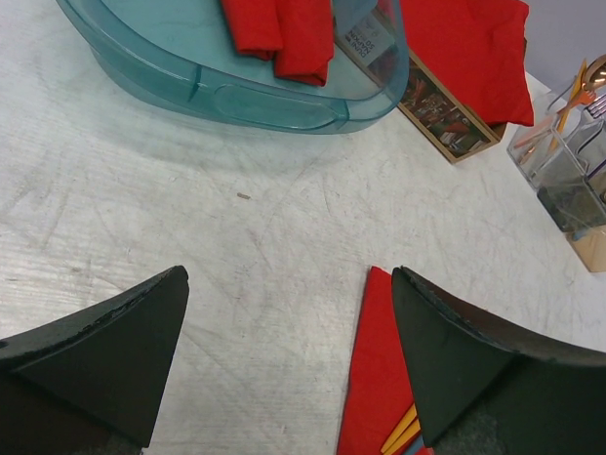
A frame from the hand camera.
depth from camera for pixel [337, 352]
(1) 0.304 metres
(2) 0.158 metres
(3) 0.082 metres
(1)
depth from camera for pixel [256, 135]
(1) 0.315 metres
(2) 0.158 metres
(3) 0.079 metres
(1)
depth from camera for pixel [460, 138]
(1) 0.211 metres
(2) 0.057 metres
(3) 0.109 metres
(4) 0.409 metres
(4)
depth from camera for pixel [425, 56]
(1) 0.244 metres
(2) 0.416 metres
(2)
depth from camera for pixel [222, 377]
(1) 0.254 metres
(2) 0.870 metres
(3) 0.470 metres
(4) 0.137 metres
(1)
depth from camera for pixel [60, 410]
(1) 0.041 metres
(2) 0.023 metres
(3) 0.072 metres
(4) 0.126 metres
(3)
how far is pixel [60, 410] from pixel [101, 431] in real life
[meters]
0.019 metres.
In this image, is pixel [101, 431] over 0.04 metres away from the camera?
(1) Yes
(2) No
(1)
